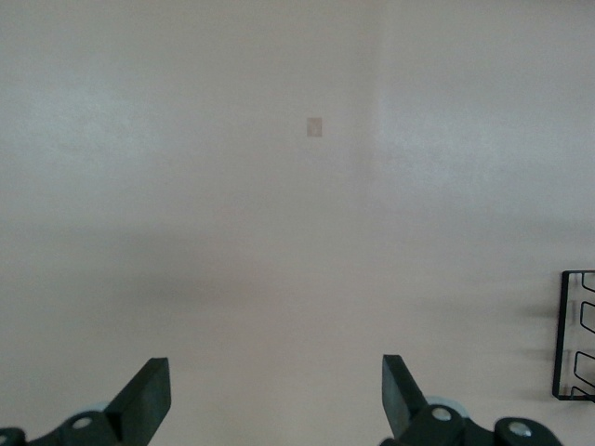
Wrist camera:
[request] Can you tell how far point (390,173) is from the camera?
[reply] That's 0.576 m.
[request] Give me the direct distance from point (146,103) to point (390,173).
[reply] About 0.398 m.
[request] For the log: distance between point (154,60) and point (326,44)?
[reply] Around 0.266 m, point to point.
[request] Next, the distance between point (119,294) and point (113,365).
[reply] The distance is about 0.127 m.
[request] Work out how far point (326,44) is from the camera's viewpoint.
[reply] Its depth is about 0.551 m.
